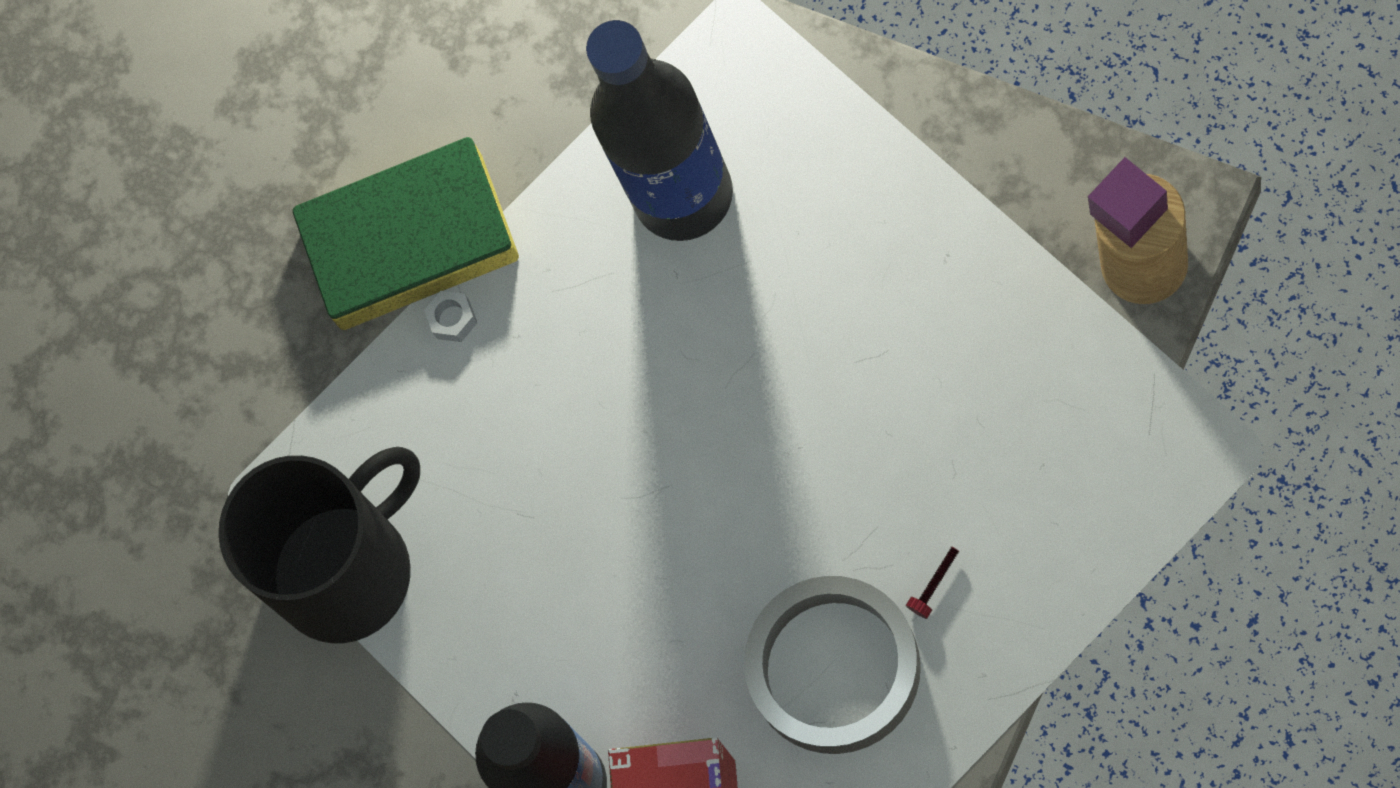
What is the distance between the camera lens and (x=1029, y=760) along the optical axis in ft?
9.331

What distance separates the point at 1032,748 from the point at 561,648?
3.055ft

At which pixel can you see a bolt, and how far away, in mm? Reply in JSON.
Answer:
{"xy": [931, 587], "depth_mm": 1963}

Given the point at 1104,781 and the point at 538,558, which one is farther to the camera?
the point at 1104,781

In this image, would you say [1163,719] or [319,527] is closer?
[319,527]

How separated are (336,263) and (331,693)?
25.2 cm

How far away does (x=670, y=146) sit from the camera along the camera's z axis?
1918 millimetres

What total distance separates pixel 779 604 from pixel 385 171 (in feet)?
1.161

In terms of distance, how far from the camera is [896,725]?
6.399 ft

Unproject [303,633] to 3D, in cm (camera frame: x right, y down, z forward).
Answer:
(-22.8, 13.8, 201.5)

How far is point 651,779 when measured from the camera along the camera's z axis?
6.207 ft

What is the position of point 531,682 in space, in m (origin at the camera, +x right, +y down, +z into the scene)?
(-0.096, 0.164, 1.992)

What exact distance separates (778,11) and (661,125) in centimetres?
21.0

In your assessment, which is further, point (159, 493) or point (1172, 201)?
point (159, 493)

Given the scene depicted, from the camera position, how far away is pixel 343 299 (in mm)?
2044

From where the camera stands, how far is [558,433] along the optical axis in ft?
6.664

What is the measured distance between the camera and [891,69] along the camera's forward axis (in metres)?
2.063

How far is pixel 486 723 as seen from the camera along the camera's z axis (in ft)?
6.043

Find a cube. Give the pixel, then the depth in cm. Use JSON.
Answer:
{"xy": [1128, 202], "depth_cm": 189.9}
